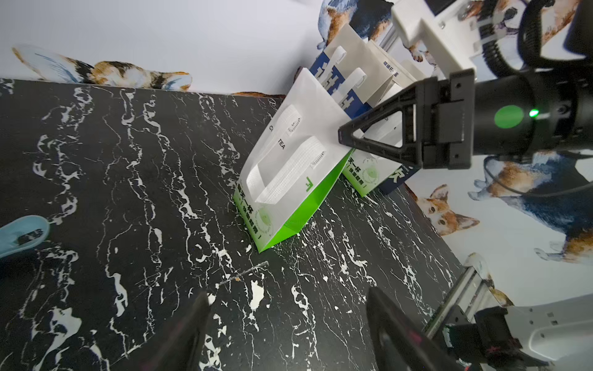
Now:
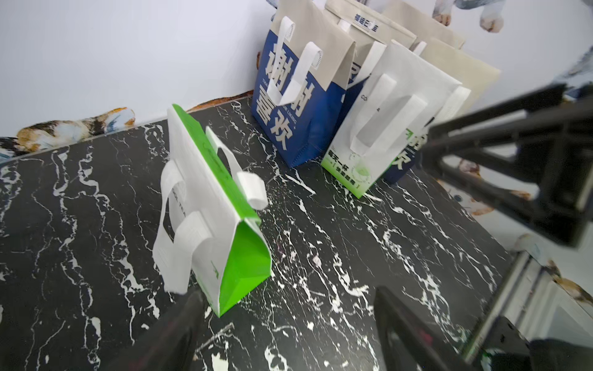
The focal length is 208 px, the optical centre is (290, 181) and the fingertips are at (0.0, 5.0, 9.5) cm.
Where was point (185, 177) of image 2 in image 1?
[303, 117]
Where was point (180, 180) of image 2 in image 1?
[300, 117]
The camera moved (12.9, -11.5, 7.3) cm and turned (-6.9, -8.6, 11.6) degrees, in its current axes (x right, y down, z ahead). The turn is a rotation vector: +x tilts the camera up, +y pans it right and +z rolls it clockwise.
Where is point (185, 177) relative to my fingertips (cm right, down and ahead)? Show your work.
Match in image 1: (303, 117)
Lens distortion: small
Without the rotation = (303, 117) rotated by (6.9, 8.6, -11.6) degrees = (319, 82)
Disparity in x = 319 - 185 = 134 px
Pixels from centre = 319 - 290 = 29 px
Depth = (focal length × move right - pixels from centre × move ahead) / disparity = (208 × 12.9 - 29 × 7.3) / 134 = (2683.2 - 211.7) / 134 = 2471.5 / 134 = 18.4 cm
Right of the camera = (x - centre x) × depth / focal length = (185 - 290) × 18.4 / 208 = -9.3 cm
Down from the camera = (y - centre y) × depth / focal length = (177 - 181) × 18.4 / 208 = -0.4 cm
Offset = (right, down, depth) - fingertips = (-9.3, -0.4, 18.4) - (0.0, 5.0, 9.5) = (-9.3, -5.4, 8.9) cm
Would closing now pinch that exact spot? no
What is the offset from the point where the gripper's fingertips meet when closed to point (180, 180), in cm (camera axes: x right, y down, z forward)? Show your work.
Match in image 1: (300, 117)
Lens distortion: small
Without the rotation = (300, 117) rotated by (6.9, 8.6, -11.6) degrees = (316, 83)
Disparity in x = 316 - 180 = 136 px
Pixels from centre = 316 - 290 = 26 px
Depth = (focal length × move right - pixels from centre × move ahead) / disparity = (208 × 12.9 - 26 × 7.3) / 136 = (2683.2 - 189.8) / 136 = 2493.4 / 136 = 18.3 cm
Right of the camera = (x - centre x) × depth / focal length = (180 - 290) × 18.3 / 208 = -9.7 cm
Down from the camera = (y - centre y) × depth / focal length = (180 - 181) × 18.3 / 208 = -0.1 cm
Offset = (right, down, depth) - fingertips = (-9.7, -0.1, 18.3) - (0.0, 5.0, 9.5) = (-9.7, -5.1, 8.8) cm
Would closing now pinch that exact spot? no
